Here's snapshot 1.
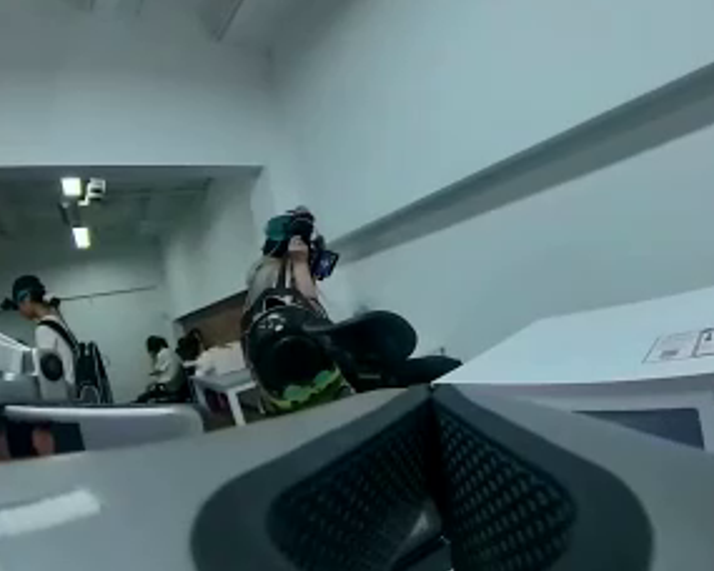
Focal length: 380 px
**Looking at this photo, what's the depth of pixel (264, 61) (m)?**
2.7m or so.

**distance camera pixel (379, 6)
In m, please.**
That's 1.7m.

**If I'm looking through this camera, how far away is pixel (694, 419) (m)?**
Roughly 0.2m.

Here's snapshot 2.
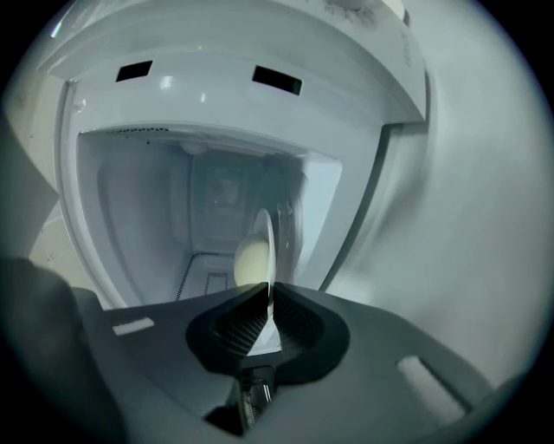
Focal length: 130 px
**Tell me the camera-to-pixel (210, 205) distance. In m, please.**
Roughly 0.3m.

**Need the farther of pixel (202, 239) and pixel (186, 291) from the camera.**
Pixel (202, 239) lies farther out.

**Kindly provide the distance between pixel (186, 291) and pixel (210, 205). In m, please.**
Estimated: 0.2m.

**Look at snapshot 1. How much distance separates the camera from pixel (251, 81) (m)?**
Maybe 2.6m.

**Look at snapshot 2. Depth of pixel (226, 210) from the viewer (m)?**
0.3m.

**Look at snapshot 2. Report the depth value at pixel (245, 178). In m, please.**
0.3m or so.

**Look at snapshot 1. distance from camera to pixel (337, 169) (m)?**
The depth is 2.2m.

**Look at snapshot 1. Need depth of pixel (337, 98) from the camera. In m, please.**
Its depth is about 2.1m.

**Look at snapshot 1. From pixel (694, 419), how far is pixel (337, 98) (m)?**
About 2.2m, straight-line.

